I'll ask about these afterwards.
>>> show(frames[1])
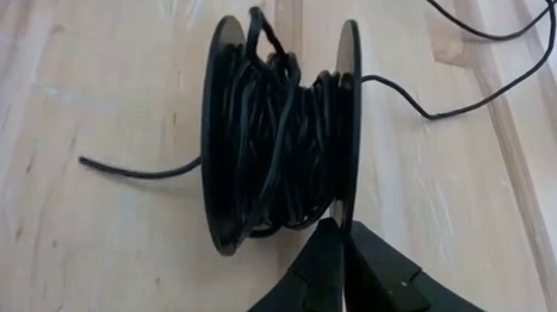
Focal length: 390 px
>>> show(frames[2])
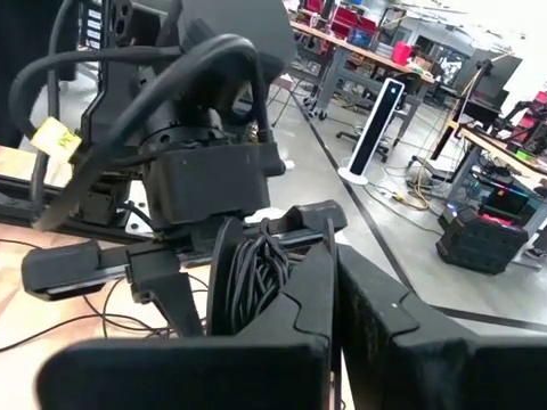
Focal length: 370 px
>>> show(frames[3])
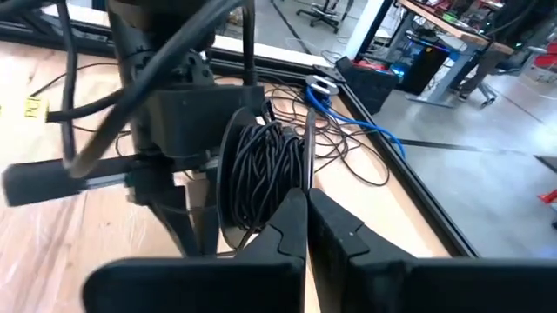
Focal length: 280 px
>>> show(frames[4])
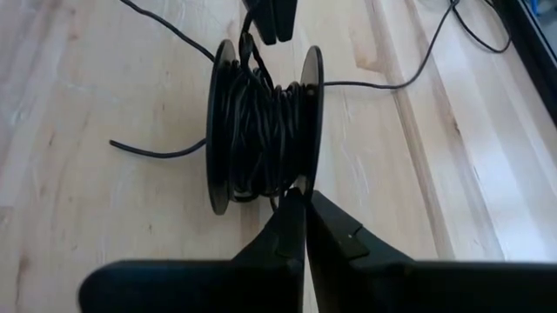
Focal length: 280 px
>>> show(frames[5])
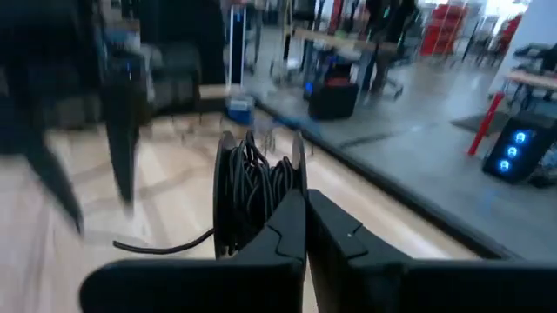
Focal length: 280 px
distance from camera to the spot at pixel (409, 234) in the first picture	0.152 meters
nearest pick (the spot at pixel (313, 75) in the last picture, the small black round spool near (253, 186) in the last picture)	the small black round spool near (253, 186) in the last picture
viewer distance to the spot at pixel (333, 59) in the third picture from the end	3.175 meters
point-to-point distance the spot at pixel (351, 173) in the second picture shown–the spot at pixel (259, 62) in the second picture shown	3.323 meters
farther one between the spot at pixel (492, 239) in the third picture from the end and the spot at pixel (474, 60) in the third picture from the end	the spot at pixel (474, 60) in the third picture from the end
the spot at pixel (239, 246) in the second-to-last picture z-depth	0.128 meters
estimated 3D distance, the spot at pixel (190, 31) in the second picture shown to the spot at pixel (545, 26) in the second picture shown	4.983 meters
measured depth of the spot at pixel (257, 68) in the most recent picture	4.555 meters
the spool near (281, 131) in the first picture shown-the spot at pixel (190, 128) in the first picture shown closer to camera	the spool near (281, 131) in the first picture shown
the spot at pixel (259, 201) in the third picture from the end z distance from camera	0.120 meters
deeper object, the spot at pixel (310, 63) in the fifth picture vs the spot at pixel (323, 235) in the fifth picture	the spot at pixel (310, 63) in the fifth picture
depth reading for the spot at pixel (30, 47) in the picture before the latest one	0.130 meters
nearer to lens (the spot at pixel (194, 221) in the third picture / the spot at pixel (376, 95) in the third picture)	the spot at pixel (194, 221) in the third picture
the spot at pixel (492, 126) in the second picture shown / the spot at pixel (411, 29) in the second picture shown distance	1.903 meters
